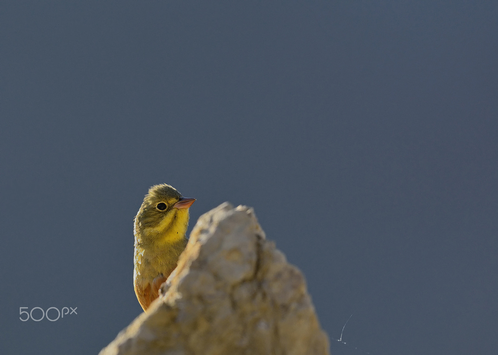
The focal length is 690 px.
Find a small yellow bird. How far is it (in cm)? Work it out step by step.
Location: (158, 239)
Edges: (143, 310), (170, 186)
Size in pixels = sqrt((170 - 143)^2 + (310 - 186)^2) = 127 px
Physical size ≈ 7.5 cm
Distance = focal length * physical size / size in pixels = 690 * 7.5 / 127 = 40.7 cm
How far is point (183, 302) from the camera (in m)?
0.240
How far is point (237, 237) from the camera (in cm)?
24.4
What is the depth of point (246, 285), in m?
0.242
